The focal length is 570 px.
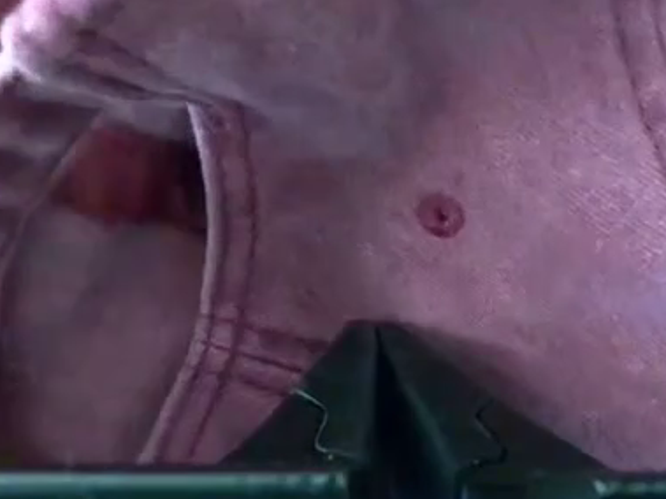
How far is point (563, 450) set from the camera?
0.201 feet

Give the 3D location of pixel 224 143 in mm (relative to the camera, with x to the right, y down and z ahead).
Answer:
(-20, -19, 104)

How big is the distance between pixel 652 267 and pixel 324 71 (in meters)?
0.066

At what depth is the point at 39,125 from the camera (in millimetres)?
97

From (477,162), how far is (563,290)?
0.092ft

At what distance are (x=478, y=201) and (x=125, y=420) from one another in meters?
0.079

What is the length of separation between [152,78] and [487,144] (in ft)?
0.196

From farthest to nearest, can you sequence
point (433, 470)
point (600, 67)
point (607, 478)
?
1. point (600, 67)
2. point (433, 470)
3. point (607, 478)

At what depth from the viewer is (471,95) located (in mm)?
105

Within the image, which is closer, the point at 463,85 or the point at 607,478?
the point at 607,478

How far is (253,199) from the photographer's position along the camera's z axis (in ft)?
0.356

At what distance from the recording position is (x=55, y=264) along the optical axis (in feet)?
0.365

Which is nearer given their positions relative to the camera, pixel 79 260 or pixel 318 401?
pixel 318 401

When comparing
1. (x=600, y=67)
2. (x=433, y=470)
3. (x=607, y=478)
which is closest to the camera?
(x=607, y=478)

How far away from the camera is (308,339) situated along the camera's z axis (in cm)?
10.9

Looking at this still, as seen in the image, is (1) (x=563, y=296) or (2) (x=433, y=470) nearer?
(2) (x=433, y=470)

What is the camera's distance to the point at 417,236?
0.107m

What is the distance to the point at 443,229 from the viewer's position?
0.107 metres

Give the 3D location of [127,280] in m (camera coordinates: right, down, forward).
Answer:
(-0.041, 0.006, 0.113)

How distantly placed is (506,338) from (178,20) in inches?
3.04

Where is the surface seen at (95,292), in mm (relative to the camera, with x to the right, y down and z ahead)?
(-47, 9, 113)

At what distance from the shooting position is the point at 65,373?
111mm
